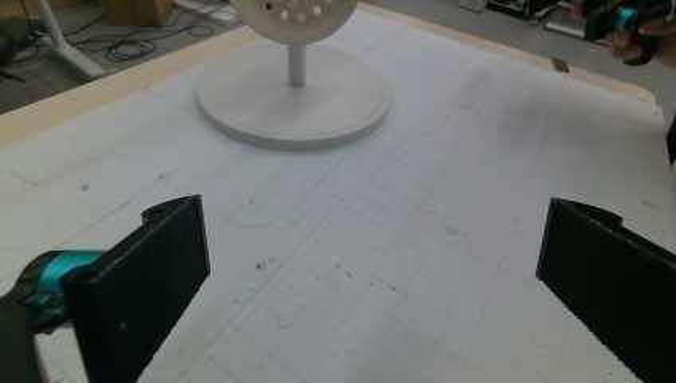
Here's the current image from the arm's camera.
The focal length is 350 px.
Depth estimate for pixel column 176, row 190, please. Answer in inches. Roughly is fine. 11in
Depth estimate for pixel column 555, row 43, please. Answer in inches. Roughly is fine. 90in
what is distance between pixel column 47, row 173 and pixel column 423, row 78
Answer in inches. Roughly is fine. 16in
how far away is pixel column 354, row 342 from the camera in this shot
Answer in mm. 199mm
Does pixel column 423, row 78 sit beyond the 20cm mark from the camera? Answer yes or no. yes
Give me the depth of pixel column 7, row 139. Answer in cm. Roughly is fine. 29cm
